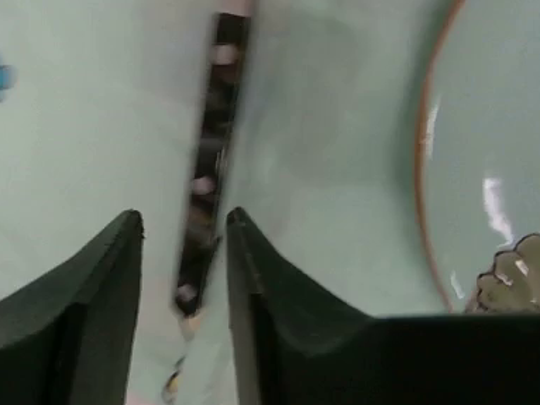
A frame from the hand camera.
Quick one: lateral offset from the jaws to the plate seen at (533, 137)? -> right by 9.5 centimetres
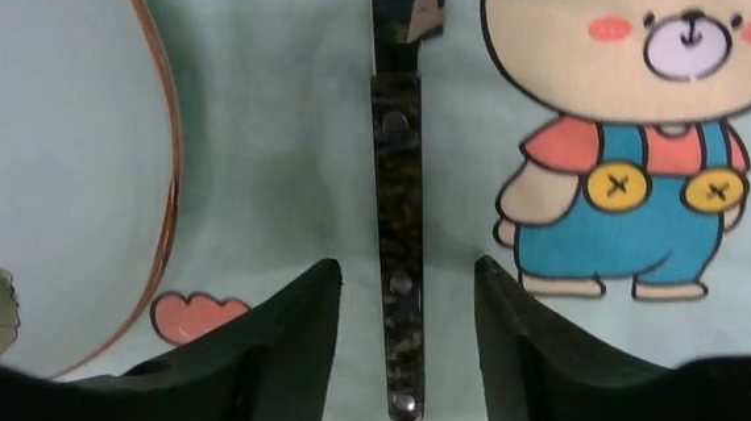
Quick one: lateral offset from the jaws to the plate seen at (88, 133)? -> left by 8.6 centimetres
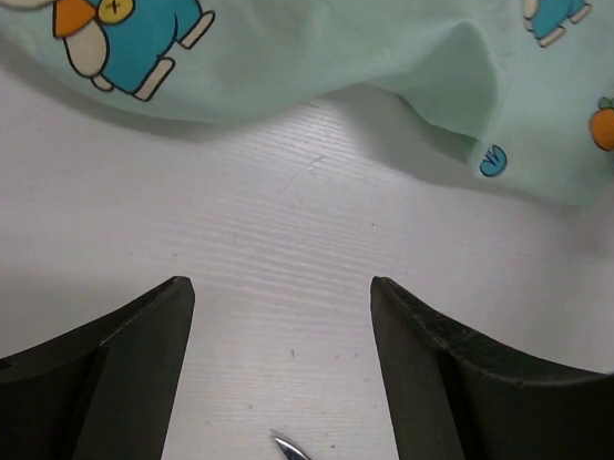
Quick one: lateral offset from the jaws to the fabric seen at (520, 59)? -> right by 15.2 centimetres
